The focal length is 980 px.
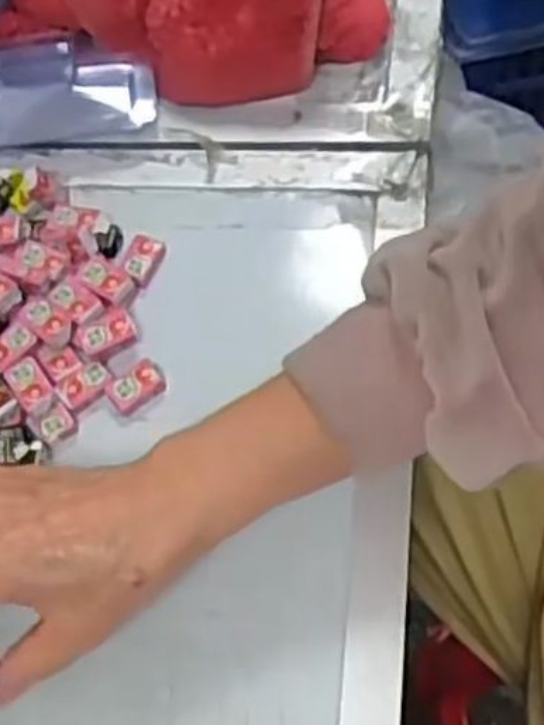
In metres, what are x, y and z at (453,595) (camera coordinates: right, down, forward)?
(0.102, 0.133, 0.554)

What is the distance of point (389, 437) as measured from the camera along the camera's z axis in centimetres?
38.4

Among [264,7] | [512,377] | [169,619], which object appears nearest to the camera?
[512,377]

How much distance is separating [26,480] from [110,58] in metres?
0.273

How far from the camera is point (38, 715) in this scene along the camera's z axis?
40.2 cm

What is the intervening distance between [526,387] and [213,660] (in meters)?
0.172

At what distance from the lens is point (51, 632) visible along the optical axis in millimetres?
377

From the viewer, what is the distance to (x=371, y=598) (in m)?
0.402

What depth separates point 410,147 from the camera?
520 mm

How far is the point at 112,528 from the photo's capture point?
369 millimetres

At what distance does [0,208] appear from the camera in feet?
1.696

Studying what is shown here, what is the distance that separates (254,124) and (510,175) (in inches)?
6.84

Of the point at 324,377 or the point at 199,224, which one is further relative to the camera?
the point at 199,224

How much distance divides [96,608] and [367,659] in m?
0.113

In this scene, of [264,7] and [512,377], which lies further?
[264,7]

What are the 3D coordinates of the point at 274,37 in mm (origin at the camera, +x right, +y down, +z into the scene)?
(1, -167, 516)

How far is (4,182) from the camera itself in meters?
0.516

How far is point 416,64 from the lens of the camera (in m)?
0.541

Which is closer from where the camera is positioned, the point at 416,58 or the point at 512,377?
the point at 512,377

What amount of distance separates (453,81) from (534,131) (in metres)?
0.059

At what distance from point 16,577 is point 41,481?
0.043m

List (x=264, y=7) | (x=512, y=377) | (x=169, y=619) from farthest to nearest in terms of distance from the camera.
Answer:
(x=264, y=7), (x=169, y=619), (x=512, y=377)

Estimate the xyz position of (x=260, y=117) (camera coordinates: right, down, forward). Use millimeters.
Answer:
(-7, -132, 541)
